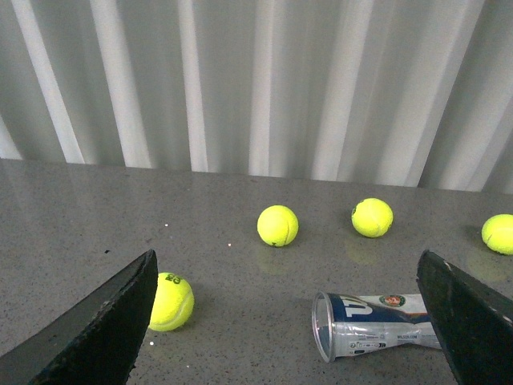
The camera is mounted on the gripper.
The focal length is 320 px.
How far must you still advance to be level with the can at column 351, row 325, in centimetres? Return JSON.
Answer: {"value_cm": 14.7}
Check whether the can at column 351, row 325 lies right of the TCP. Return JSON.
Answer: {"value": true}
